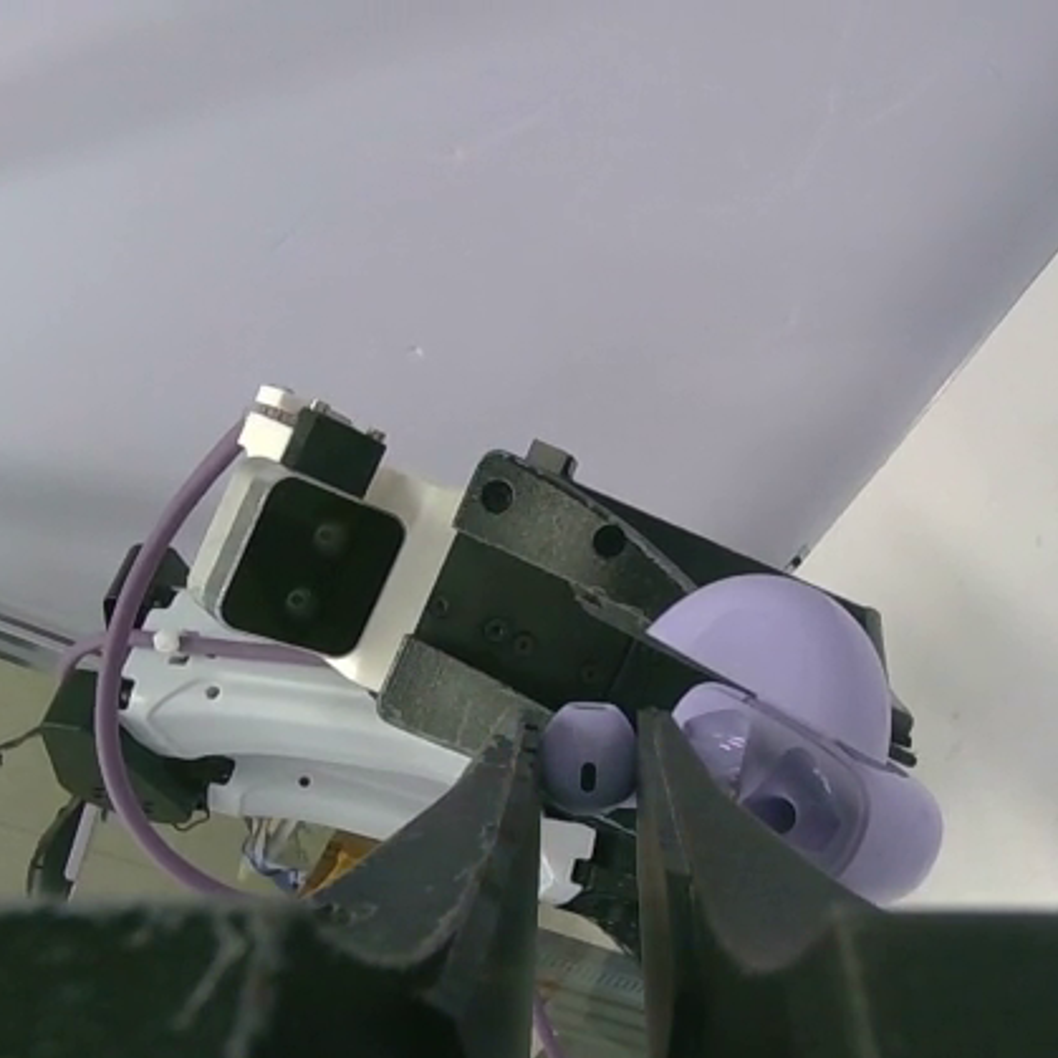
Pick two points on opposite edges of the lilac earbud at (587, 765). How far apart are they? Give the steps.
Physical size ≈ 1.6 cm
Edge pixels: (587, 703), (587, 816)
Size in the image = 816 − 703 = 113 px
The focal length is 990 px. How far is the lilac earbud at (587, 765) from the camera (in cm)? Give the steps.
Distance from the camera = focal length × physical size ÷ size in the image = 990 × 1.6 ÷ 113 = 14.0 cm
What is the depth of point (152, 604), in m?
0.42
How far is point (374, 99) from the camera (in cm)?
60.6
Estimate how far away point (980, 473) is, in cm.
60.2
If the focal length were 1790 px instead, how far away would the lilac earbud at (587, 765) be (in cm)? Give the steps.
Distance from the camera = focal length × physical size ÷ size in the image = 1790 × 1.6 ÷ 113 = 25.3 cm
